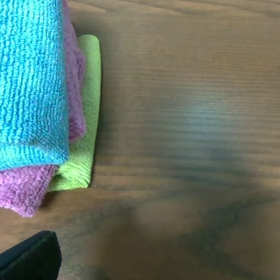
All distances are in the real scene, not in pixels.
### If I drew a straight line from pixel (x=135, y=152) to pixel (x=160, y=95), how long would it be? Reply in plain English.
Close to 53 mm.

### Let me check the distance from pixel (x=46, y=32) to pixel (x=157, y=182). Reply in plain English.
About 108 mm, straight-line.

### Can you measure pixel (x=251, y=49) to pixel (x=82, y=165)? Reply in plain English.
Looks like 182 mm.

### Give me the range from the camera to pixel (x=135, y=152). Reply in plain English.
The depth is 199 mm.

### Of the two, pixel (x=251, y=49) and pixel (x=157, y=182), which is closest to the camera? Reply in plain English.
Pretty sure it's pixel (x=157, y=182).

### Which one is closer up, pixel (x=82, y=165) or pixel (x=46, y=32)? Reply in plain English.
I'd say pixel (x=46, y=32).

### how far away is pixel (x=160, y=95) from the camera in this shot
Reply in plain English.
Approximately 222 mm.

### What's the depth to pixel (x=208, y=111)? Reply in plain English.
212 mm, roughly.

